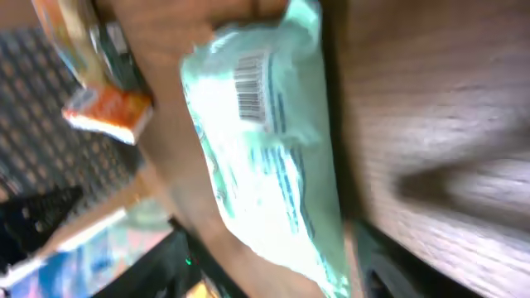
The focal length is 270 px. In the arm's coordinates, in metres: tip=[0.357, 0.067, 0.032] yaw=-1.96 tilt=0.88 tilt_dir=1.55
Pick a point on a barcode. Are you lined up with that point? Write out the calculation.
Barcode: at (249, 69)
Where the gripper would land if lowered straight down: (307, 210)
Error right in the picture ~ -0.030 m
Error up in the picture ~ 0.049 m
Picture right, in the arm's axes = (cos(yaw), sin(yaw)) = (cos(-1.96), sin(-1.96)) = (-0.379, -0.925)
Picture up, in the arm's axes = (-sin(yaw), cos(yaw)) = (0.925, -0.379)
Move = error right * picture right + error up * picture up = -0.030 * (-0.379, -0.925) + 0.049 * (0.925, -0.379) = (0.057, 0.009) m
Goal = tip + move = (0.357, 0.067) + (0.057, 0.009) = (0.414, 0.076) m
Distance to move = sqrt(0.057**2 + 0.009**2) = 0.058 m
Lined up (within 0.02 m)? 0.058 >= 0.02, so no
